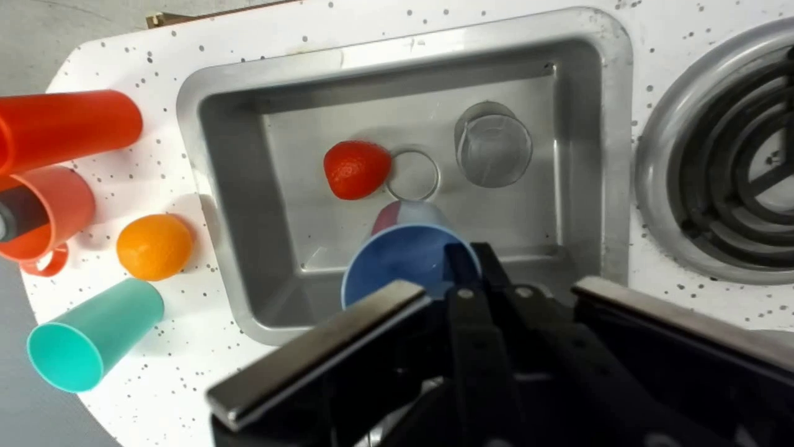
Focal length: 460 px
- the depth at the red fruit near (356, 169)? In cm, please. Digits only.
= 30.0
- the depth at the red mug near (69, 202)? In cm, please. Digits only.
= 28.0
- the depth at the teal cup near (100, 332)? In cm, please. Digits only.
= 27.0
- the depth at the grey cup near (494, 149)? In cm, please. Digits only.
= 25.4
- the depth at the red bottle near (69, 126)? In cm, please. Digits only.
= 23.1
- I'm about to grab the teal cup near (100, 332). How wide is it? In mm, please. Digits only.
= 44
